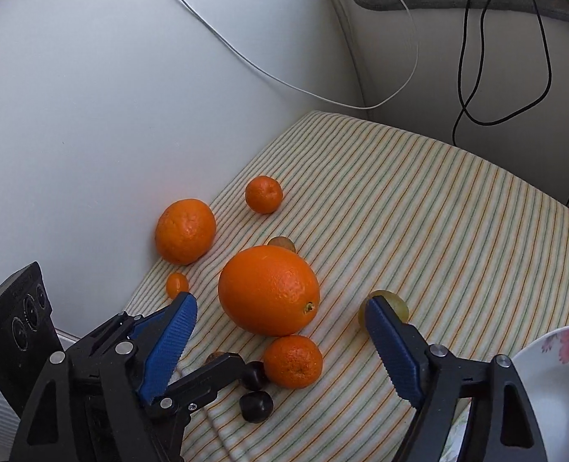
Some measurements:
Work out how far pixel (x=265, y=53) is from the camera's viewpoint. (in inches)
10.2 inches.
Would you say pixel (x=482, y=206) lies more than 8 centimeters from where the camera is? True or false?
True.
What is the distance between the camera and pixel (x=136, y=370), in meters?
0.059 meters.
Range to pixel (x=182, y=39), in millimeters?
191 millimeters.
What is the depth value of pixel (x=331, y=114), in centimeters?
30.8 centimeters.
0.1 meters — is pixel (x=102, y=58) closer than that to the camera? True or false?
False.
